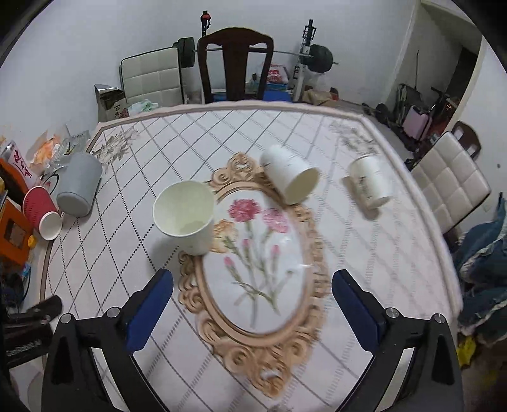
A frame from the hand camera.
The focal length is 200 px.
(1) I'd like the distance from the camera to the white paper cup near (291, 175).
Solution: The camera is 28.2 cm from the white paper cup near (291, 175).
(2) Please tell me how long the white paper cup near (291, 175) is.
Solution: About 10.4 cm, I think.
